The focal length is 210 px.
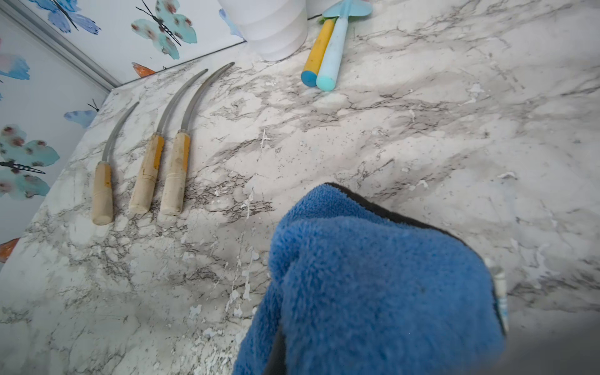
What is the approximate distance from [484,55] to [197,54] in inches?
21.03

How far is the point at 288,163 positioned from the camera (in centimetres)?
25.2

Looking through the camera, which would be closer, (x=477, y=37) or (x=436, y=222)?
(x=436, y=222)

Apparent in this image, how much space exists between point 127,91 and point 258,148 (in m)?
0.467

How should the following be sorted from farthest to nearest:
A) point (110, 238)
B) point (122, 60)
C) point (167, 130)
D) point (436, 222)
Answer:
point (122, 60) > point (167, 130) > point (110, 238) > point (436, 222)

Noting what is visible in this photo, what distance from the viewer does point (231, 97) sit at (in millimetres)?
348

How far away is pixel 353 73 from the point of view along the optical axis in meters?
0.275

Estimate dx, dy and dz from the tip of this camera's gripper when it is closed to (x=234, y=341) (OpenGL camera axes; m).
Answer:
(-0.062, -0.082, -0.096)

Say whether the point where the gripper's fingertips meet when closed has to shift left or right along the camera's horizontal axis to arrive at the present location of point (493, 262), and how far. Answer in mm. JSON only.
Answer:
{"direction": "right", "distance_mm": 138}

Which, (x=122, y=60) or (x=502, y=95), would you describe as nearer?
(x=502, y=95)

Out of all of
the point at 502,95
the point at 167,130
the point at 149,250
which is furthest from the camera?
the point at 167,130

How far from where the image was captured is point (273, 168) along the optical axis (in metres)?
0.257

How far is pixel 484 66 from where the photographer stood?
21.5cm

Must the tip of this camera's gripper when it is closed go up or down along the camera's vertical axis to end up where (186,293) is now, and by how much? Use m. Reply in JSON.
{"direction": "down", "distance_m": 0.059}

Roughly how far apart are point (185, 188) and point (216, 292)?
148mm

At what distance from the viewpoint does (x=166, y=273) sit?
0.250 metres

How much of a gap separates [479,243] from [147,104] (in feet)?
1.897

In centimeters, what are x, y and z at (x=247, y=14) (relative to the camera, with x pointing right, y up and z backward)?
(-7.1, 21.0, -27.4)

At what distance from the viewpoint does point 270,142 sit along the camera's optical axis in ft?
0.908

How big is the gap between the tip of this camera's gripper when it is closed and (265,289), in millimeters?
119

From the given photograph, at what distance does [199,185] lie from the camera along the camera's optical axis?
0.290 m

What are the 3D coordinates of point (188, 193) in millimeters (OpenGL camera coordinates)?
(-157, -9, -291)

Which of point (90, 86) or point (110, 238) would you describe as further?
point (90, 86)

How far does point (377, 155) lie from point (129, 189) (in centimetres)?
38.5

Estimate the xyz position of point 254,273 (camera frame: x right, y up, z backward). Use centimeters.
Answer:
(-4.7, -8.2, -21.1)

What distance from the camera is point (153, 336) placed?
0.727 feet

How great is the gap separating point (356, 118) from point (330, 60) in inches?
3.25
